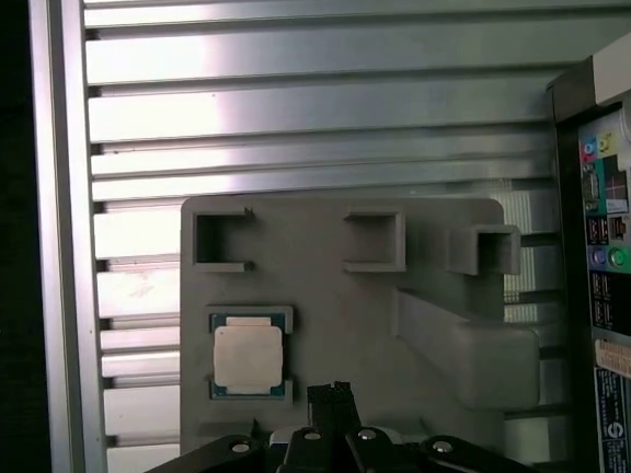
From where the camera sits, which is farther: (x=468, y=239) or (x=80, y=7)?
(x=80, y=7)

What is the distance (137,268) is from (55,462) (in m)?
0.14

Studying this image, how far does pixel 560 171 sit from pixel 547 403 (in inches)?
6.29

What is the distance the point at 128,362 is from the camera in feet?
0.95

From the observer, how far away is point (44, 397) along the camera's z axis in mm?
1097

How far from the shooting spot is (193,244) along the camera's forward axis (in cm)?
24.8

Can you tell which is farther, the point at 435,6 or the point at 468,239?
the point at 435,6

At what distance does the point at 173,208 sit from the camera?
29.4cm

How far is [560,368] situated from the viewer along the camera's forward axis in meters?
0.30

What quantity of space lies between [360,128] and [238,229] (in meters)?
0.11

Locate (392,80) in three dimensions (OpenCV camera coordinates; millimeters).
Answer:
(53, -108, 302)

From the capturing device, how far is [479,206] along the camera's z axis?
0.979 feet

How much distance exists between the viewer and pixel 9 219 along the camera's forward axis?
109.3 centimetres

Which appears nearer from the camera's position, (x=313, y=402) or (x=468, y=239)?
(x=313, y=402)

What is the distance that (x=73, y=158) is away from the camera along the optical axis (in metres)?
0.29

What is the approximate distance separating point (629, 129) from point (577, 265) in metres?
0.09

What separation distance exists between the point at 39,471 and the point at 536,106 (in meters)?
1.36

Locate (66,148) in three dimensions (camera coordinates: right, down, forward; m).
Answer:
(-0.171, -0.060, 0.290)

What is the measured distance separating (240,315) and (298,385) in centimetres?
6.2

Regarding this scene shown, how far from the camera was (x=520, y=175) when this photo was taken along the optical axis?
306mm

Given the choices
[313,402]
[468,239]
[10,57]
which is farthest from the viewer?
[10,57]

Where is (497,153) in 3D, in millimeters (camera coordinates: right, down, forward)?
(127, -58, 305)

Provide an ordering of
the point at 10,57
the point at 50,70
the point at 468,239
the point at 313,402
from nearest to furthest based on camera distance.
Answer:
the point at 313,402, the point at 468,239, the point at 50,70, the point at 10,57
